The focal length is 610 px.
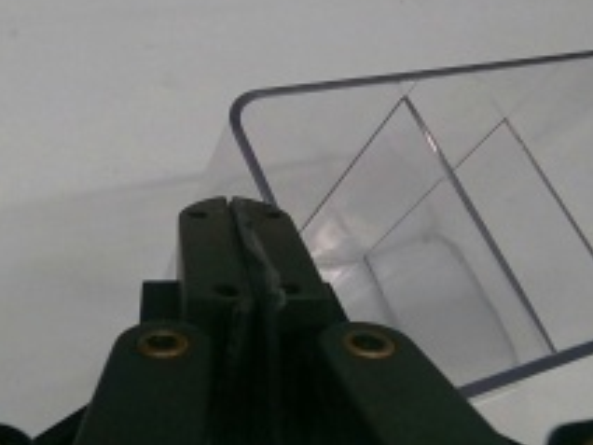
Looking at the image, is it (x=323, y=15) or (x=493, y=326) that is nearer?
(x=493, y=326)

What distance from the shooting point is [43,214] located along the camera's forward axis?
0.631ft

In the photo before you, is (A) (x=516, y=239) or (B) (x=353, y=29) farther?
(B) (x=353, y=29)

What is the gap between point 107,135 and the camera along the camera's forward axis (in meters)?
0.216

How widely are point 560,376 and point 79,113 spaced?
20.1cm

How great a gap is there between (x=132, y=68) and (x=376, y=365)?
19.5 cm

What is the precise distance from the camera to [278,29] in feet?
0.905

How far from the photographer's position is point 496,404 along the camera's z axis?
0.727 ft

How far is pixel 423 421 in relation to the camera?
2.53 inches

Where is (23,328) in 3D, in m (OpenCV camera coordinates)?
(-0.082, 0.032, 0.172)

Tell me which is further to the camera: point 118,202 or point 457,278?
point 457,278

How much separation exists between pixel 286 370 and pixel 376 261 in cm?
15.0

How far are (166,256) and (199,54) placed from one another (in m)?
0.095

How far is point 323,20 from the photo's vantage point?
0.947 feet

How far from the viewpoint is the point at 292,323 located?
8.3 cm

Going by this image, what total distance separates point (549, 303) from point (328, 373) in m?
0.203

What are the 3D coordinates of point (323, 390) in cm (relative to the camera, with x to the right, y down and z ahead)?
(0.3, 2.1, 7.5)

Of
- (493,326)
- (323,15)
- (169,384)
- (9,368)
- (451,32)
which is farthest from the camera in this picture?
(451,32)

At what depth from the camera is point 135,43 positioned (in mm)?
242

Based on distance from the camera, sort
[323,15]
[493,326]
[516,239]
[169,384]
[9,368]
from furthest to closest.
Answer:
1. [323,15]
2. [516,239]
3. [493,326]
4. [9,368]
5. [169,384]

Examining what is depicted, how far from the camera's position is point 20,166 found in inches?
7.77

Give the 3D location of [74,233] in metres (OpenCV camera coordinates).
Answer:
(-0.074, 0.004, 0.193)

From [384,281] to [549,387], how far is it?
70 millimetres
